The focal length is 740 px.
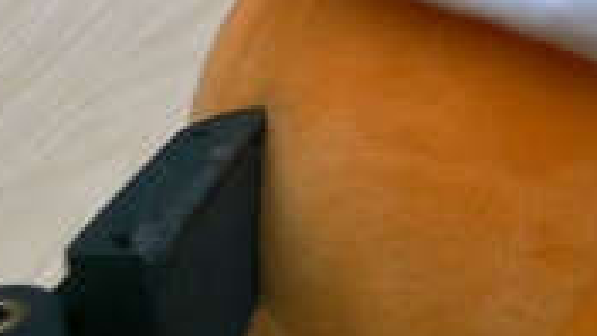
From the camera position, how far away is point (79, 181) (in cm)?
23.0

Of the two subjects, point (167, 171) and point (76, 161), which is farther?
point (76, 161)

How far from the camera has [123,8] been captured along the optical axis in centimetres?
28.1

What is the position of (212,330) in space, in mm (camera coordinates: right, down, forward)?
(-8, 16, 79)

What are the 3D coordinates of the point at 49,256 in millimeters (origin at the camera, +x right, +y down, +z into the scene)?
(-64, 23, 214)

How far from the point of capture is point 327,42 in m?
0.09

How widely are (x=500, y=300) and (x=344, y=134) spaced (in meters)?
0.03

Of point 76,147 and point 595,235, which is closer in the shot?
point 595,235

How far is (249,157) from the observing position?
0.284 feet

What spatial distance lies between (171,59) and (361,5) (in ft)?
0.60

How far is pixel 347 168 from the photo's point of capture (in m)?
0.08

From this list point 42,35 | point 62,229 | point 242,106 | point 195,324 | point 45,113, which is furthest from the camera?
point 42,35

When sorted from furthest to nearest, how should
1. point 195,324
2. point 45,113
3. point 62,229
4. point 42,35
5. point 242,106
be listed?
point 42,35, point 45,113, point 62,229, point 242,106, point 195,324

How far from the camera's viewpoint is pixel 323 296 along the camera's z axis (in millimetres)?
83

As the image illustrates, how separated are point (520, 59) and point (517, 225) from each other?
0.073 ft

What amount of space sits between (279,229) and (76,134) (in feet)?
0.56

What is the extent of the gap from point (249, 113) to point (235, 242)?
0.055 ft

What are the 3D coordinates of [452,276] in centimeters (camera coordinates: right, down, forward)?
(1.9, 1.3, 8.9)

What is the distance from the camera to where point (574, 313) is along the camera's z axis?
85 mm

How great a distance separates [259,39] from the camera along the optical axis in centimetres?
9.5

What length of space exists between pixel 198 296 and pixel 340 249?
0.02 metres

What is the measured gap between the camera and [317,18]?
0.290ft

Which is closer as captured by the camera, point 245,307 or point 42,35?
point 245,307
